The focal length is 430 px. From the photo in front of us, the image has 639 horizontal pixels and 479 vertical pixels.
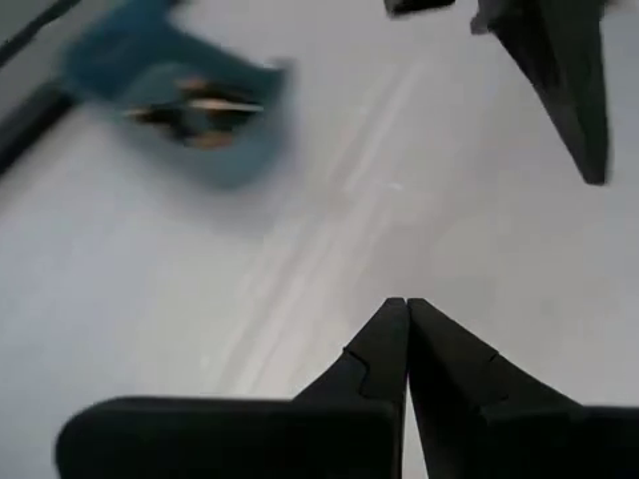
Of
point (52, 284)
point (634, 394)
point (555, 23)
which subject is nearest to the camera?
point (555, 23)

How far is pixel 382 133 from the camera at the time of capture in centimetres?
35.0

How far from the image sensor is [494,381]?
6.2 cm

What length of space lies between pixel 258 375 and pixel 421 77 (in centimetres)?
28.2

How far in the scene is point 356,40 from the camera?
15.71 inches

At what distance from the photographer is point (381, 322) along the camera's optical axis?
0.088 m

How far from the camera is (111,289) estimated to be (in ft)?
0.971

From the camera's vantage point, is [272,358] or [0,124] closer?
[272,358]

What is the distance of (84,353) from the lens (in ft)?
0.912

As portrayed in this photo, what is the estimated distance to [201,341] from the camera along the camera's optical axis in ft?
0.916

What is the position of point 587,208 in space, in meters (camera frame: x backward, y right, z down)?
(-0.316, 0.207, -0.024)

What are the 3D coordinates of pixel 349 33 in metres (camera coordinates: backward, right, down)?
(-0.403, 0.029, -0.192)

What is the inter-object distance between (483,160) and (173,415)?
34.3 centimetres

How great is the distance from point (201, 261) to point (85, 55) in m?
0.174

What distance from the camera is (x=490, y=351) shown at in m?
0.073

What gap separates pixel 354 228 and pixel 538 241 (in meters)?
0.135

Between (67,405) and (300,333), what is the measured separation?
0.143 meters

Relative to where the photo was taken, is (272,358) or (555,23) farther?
(272,358)

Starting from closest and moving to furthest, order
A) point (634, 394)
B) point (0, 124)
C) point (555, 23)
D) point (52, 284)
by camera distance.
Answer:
point (555, 23), point (634, 394), point (52, 284), point (0, 124)

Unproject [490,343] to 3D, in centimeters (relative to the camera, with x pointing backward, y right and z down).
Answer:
(-27.3, 11.2, 6.8)

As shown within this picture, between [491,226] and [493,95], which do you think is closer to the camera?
[491,226]

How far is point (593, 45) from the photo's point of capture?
125 millimetres

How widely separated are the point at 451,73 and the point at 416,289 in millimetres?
210
